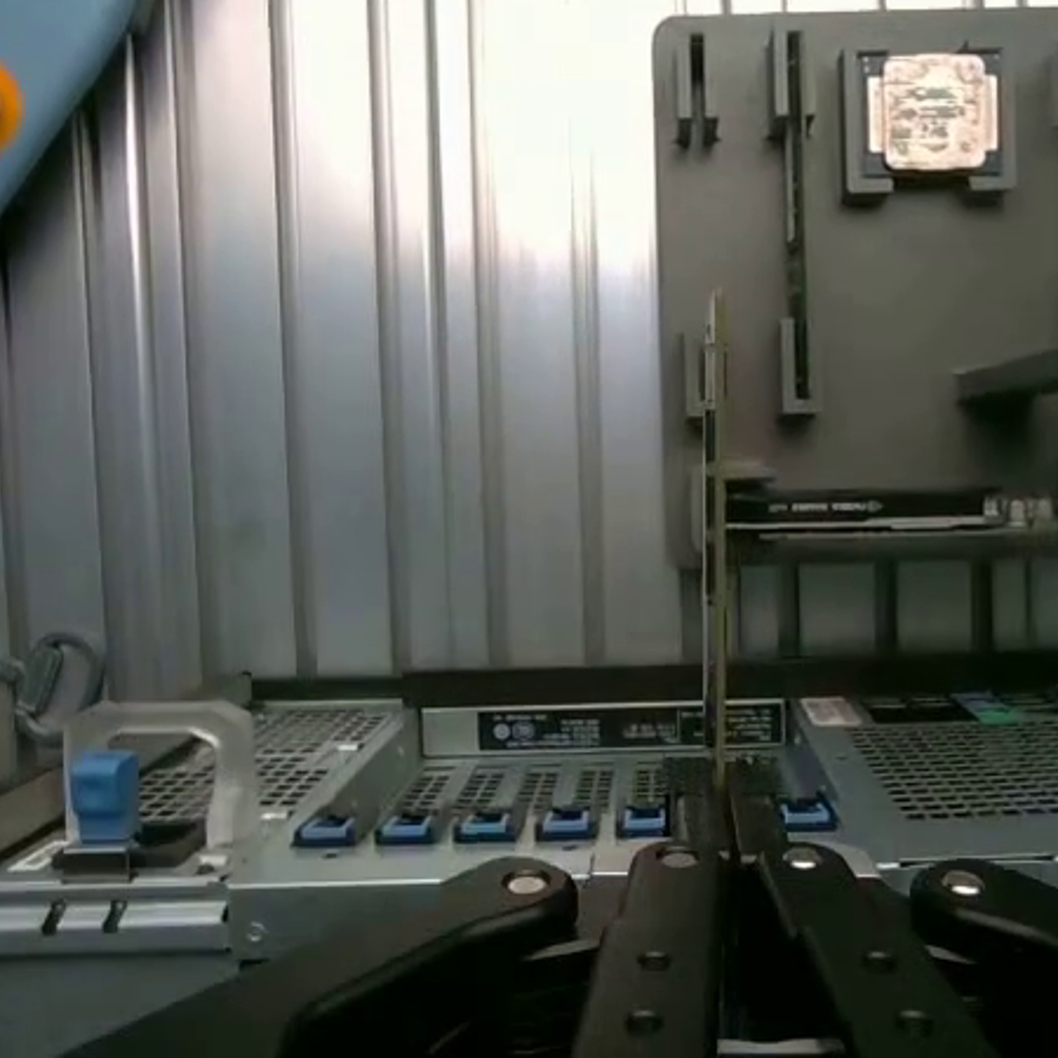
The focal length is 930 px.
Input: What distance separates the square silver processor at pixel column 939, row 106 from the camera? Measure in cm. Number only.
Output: 34.8
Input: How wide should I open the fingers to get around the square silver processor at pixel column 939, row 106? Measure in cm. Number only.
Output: 4.3
